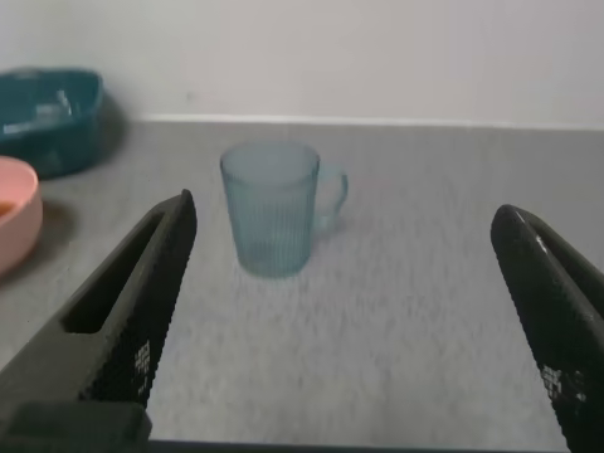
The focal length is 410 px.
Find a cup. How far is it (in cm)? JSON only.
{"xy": [273, 170], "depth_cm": 39.6}
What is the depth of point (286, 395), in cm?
29.8
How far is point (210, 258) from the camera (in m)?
0.410
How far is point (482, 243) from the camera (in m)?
0.437
